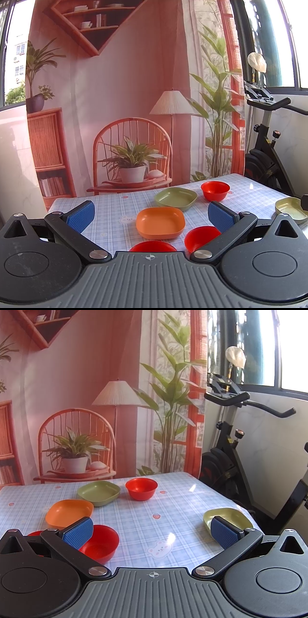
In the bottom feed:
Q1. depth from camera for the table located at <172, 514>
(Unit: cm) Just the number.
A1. 57.0

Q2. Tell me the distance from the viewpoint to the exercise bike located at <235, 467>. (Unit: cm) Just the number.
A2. 93.1

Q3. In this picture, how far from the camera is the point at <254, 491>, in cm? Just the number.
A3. 109.9

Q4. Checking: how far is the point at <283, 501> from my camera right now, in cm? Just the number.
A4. 88.2

